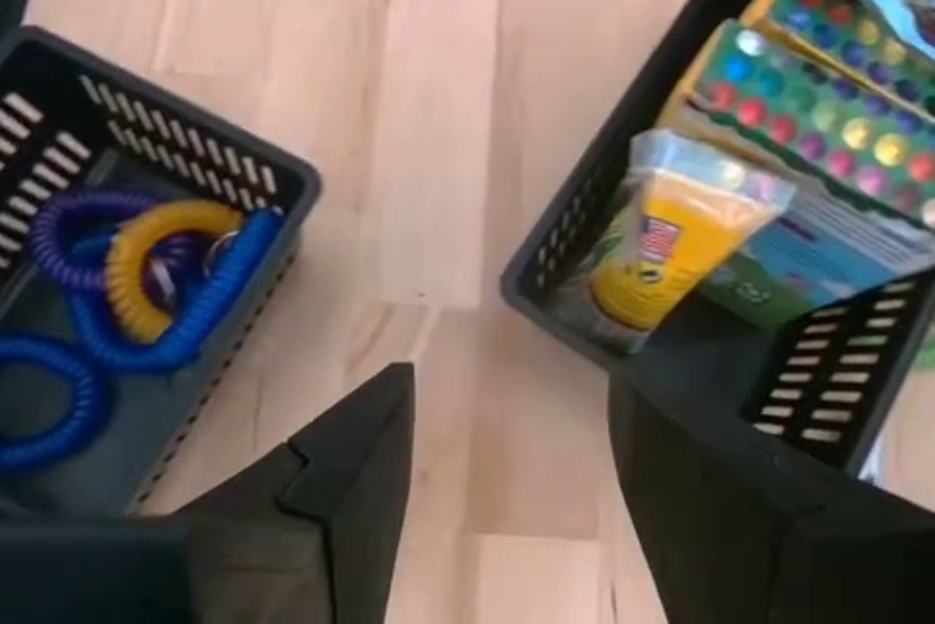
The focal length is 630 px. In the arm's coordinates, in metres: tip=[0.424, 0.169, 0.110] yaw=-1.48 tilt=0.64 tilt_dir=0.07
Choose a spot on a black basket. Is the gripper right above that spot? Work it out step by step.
Black basket: at (55, 125)
Spot straight below the gripper: (486, 424)
Error right in the image ≈ -0.153 m
Error up in the image ≈ 0.098 m
Image right, in the arm's axes = (cos(yaw), sin(yaw)) = (cos(-1.48), sin(-1.48)) = (0.091, -0.996)
Image up, in the arm's axes = (-sin(yaw), cos(yaw)) = (0.996, 0.091)
Move = error right * image right + error up * image up = -0.153 * (0.091, -0.996) + 0.098 * (0.996, 0.091) = (0.084, 0.161) m
Goal = tip + move = (0.424, 0.169) + (0.084, 0.161) = (0.508, 0.330) m
Distance to move = sqrt(0.084^2 + 0.161^2) = 0.182 m
Lined up (within 0.02 m)? 0.182 >= 0.02, so no
